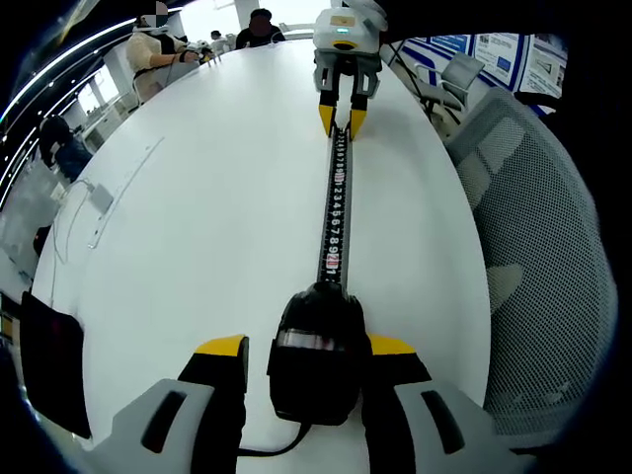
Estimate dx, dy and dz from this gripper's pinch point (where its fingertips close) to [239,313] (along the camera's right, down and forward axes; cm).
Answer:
(-7.0, 0.8, 6.2)

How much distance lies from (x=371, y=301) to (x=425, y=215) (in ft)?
0.390

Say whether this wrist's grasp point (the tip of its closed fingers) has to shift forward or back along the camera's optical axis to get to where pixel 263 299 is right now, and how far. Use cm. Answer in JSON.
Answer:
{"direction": "forward", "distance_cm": 6.8}

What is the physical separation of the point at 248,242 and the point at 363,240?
4.67 inches

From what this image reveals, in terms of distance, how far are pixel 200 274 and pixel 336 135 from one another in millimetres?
251

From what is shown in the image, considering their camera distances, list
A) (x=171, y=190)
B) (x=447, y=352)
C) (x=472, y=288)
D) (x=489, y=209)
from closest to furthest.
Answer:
(x=447, y=352)
(x=472, y=288)
(x=489, y=209)
(x=171, y=190)

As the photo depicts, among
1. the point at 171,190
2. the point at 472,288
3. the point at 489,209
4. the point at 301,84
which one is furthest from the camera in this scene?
the point at 301,84

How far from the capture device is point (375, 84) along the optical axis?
0.206 m

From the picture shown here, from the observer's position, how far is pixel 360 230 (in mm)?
210

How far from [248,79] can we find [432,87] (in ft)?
5.928

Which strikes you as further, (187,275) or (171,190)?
(171,190)

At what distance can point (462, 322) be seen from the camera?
0.155 metres

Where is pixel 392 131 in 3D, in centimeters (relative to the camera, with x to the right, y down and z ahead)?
(13.4, -18.2, 29.3)

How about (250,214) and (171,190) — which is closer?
(250,214)

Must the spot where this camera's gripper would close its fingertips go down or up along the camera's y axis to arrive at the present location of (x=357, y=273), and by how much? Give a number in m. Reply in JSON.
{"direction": "up", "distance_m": 0.029}

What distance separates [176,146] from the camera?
334 millimetres

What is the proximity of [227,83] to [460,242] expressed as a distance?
2.528 feet

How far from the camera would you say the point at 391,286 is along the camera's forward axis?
0.593ft

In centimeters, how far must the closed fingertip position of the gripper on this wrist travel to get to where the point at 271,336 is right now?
6.9

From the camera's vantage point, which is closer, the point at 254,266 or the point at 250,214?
the point at 254,266

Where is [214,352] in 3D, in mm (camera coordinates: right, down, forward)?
(-46, 52, 81)

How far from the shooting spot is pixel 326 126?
265 millimetres

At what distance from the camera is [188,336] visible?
167mm

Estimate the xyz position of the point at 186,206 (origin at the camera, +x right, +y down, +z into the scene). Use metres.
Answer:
(-0.170, -0.047, 0.245)

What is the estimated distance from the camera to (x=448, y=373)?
0.135m

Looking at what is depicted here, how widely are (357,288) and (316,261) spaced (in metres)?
0.047

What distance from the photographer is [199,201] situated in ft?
0.809
